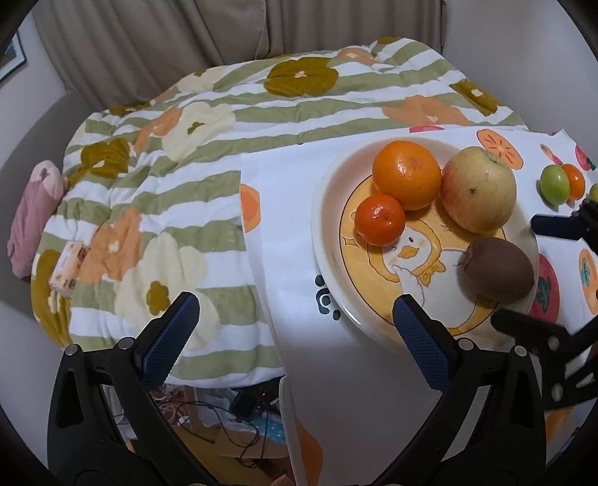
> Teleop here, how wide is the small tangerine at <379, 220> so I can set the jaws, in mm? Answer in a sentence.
To fit around the small tangerine at <379, 220>, the fingers should spread 35 mm.
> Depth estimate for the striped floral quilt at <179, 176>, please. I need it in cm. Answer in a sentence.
The z-distance from the camera to the striped floral quilt at <179, 176> is 54.7 cm.
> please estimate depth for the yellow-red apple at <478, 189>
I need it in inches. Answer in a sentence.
In this image, the depth of the yellow-red apple at <478, 189> is roughly 4.8 in.
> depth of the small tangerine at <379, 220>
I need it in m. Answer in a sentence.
The camera sees the small tangerine at <379, 220> at a depth of 0.145 m.
